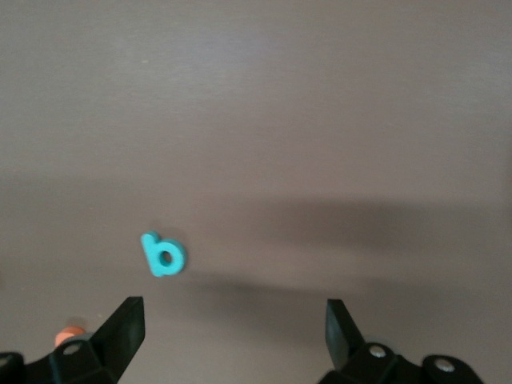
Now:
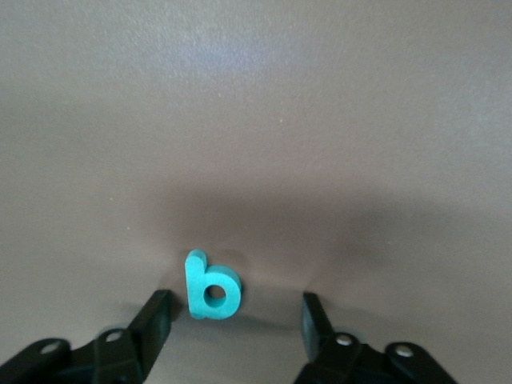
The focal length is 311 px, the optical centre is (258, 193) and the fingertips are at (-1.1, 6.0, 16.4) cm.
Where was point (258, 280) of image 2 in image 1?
[197, 245]
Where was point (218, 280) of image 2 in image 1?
[166, 247]
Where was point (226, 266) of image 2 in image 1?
[171, 238]
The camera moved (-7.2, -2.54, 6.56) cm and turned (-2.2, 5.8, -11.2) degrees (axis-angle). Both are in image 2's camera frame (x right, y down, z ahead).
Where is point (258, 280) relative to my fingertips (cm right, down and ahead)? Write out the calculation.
Same point in image 1: (197, 245)
Lens distortion: small
With the camera's turn undone = (197, 245) rotated by (2.2, -5.8, 11.2) degrees = (156, 218)
Disparity in x = 156 - 258 = -102 px
Pixels from centre = 156 - 258 = -102 px
Depth = (focal length * move right - pixels from centre * move ahead) / disparity = (311 * (-7.2) - (-102) * 6.56) / (-102) = (-2239.2 - (-669.12)) / (-102) = -1570.08 / (-102) = 15.4 cm
Right of the camera = (x - centre x) * depth / focal length = (258 - 258) * 15.4 / 311 = 0.0 cm
Down from the camera = (y - centre y) * depth / focal length = (280 - 193) * 15.4 / 311 = 4.3 cm
Offset = (right, down, depth) - fingertips = (0.0, 4.3, 15.4) - (-1.1, 6.0, 16.4) = (1.1, -1.7, -1.0) cm
If I closed now, would that point be between the fingertips? maybe
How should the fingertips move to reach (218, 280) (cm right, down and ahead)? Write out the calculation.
Same point in image 1: (166, 247)
Lens distortion: small
With the camera's turn undone = (166, 247) rotated by (2.2, -5.8, 11.2) degrees = (123, 214)
Disparity in x = 123 - 218 = -95 px
Pixels from centre = 123 - 258 = -135 px
Depth = (focal length * move right - pixels from centre * move ahead) / disparity = (311 * (-7.2) - (-135) * 6.56) / (-95) = (-2239.2 - (-885.6)) / (-95) = -1353.6 / (-95) = 14.2 cm
Right of the camera = (x - centre x) * depth / focal length = (218 - 258) * 14.2 / 311 = -1.8 cm
Down from the camera = (y - centre y) * depth / focal length = (280 - 193) * 14.2 / 311 = 4.0 cm
Offset = (right, down, depth) - fingertips = (-1.8, 4.0, 14.2) - (-1.1, 6.0, 16.4) = (-0.7, -2.0, -2.2) cm
If I closed now, would that point be between the fingertips? no
